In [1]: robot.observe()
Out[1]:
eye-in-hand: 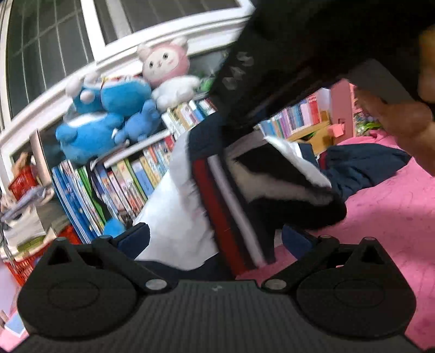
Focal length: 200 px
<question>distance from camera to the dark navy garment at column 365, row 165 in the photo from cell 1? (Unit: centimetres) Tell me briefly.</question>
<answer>About 34.0 cm from the camera.</answer>
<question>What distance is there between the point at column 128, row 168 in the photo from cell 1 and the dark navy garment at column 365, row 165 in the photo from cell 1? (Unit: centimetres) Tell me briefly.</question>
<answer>Roughly 56.6 cm in a straight line.</answer>
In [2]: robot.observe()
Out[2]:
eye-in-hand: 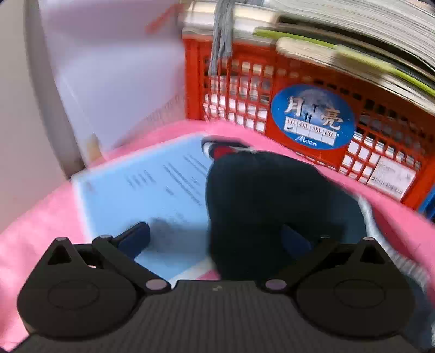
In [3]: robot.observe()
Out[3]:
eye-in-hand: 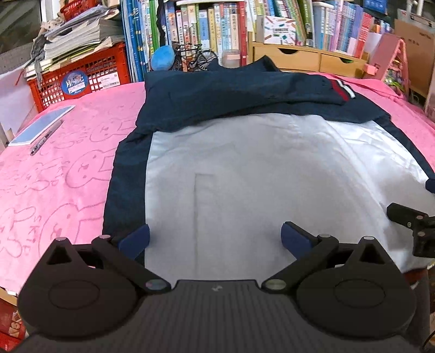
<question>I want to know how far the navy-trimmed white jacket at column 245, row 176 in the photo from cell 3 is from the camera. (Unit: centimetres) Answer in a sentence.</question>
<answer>The camera is 18.4 cm from the navy-trimmed white jacket at column 245, row 176 in the photo from cell 3.</answer>
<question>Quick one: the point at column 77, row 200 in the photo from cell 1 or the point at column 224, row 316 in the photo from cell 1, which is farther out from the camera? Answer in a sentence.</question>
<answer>I think the point at column 77, row 200 in the photo from cell 1.</answer>
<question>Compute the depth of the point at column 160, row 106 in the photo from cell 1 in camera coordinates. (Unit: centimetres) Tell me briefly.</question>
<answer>Maybe 54.9 cm.</answer>
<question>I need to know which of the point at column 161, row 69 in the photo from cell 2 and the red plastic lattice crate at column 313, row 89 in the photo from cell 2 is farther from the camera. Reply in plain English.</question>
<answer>The point at column 161, row 69 in the photo from cell 2.</answer>
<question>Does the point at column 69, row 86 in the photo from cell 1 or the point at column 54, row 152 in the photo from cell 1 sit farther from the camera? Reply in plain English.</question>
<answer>The point at column 54, row 152 in the photo from cell 1, by depth.</answer>
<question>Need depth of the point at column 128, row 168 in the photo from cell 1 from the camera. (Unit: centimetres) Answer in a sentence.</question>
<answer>It's about 50.7 cm away.</answer>
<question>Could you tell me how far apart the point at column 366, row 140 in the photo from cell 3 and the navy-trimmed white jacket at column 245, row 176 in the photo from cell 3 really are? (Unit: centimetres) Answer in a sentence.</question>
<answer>My estimate is 21.1 cm.</answer>
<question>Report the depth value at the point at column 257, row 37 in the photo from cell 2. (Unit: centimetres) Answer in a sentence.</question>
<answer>It's 18.5 cm away.</answer>
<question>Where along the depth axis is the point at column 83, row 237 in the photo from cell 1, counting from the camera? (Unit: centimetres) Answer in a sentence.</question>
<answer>That's 44.2 cm.</answer>
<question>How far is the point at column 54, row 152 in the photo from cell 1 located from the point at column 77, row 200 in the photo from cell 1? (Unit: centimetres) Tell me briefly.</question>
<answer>Roughly 18.8 cm.</answer>
